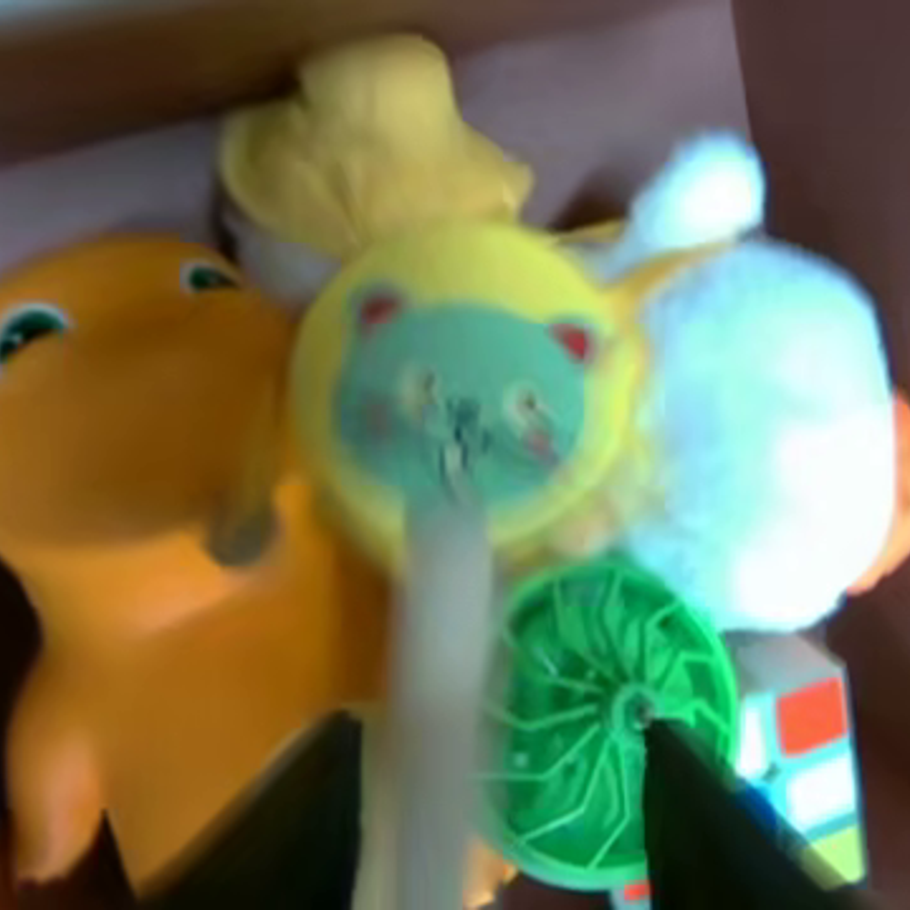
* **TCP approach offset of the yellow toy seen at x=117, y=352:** 0.038 metres.
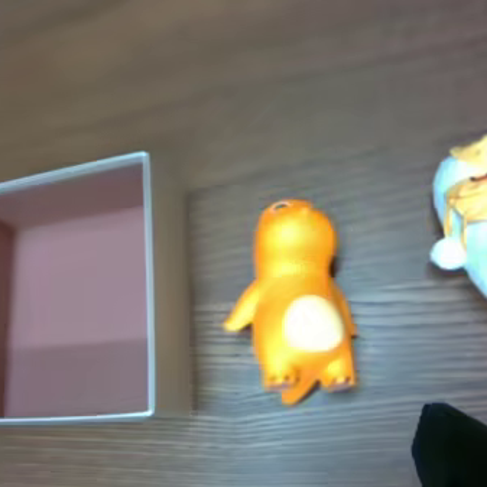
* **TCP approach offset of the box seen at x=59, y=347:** 0.291 metres.
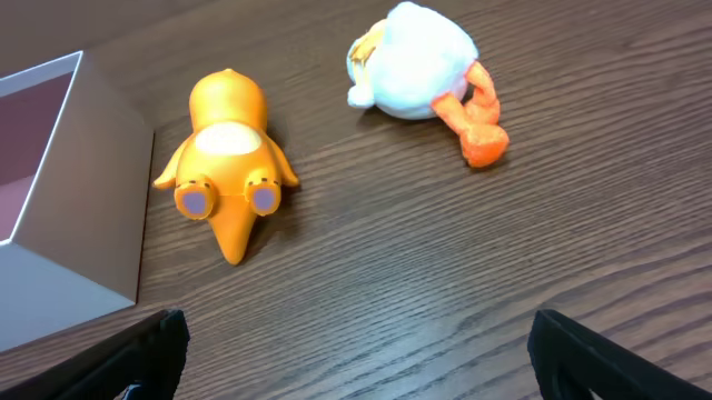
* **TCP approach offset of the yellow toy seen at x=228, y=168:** 0.136 metres.
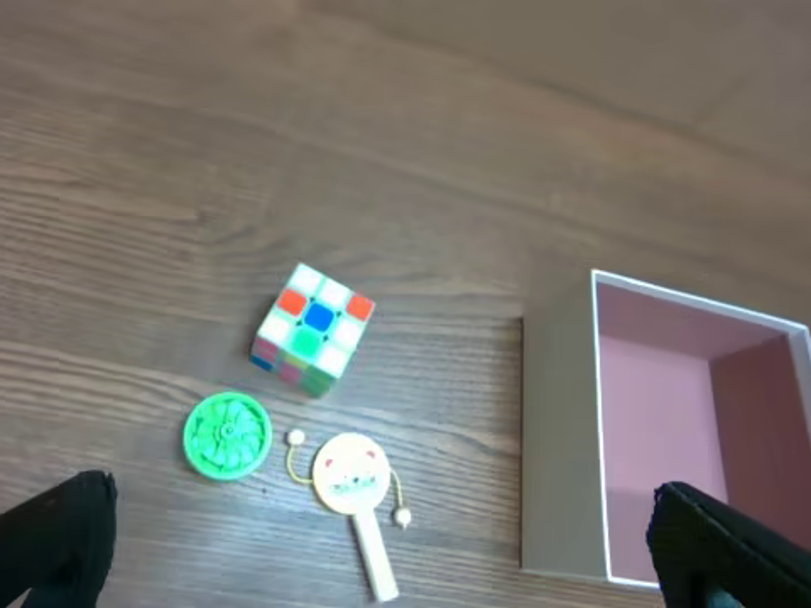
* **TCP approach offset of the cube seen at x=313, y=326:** 0.223 metres.
